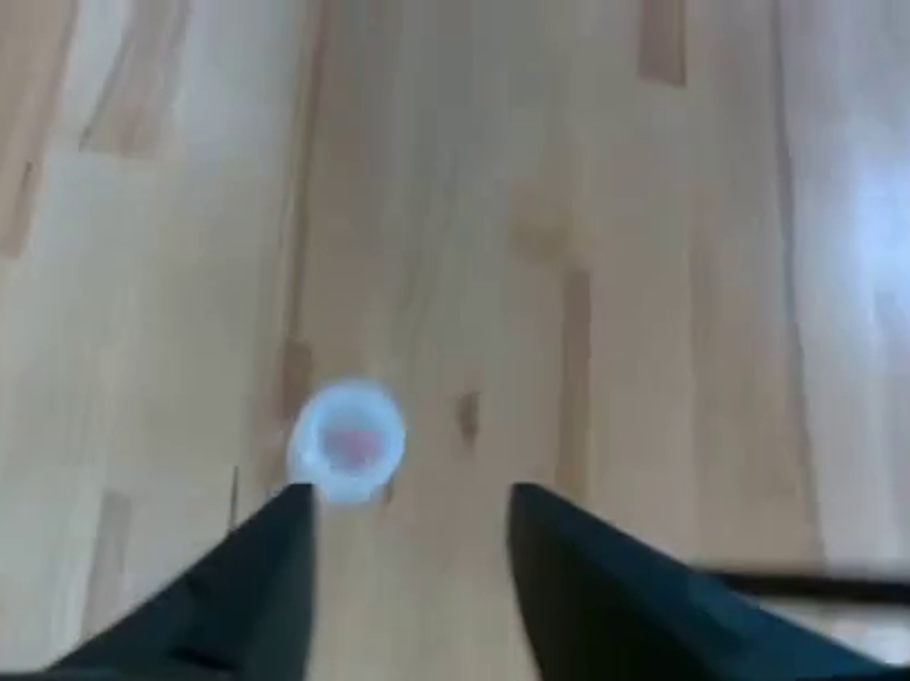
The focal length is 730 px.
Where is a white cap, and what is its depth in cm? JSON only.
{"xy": [348, 437], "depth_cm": 26.7}
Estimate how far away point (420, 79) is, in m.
0.302
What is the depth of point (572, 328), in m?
0.289
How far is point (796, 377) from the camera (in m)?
0.299
